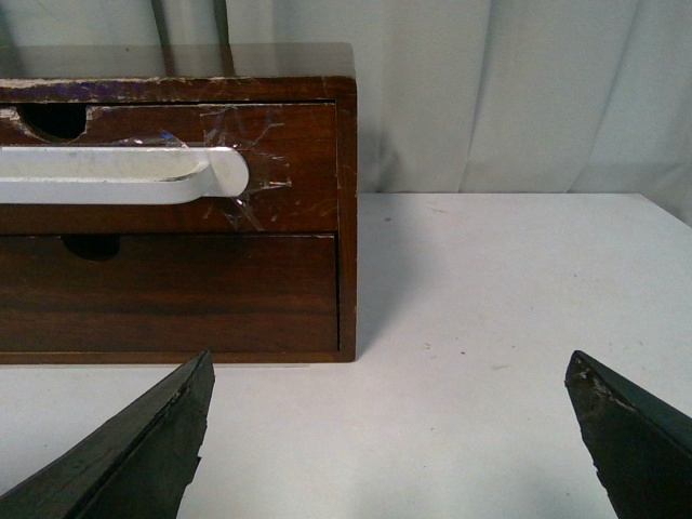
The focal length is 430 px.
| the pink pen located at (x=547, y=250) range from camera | Not in the image. |
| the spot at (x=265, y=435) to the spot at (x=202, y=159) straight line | 183 mm. |
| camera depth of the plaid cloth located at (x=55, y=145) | Not visible. |
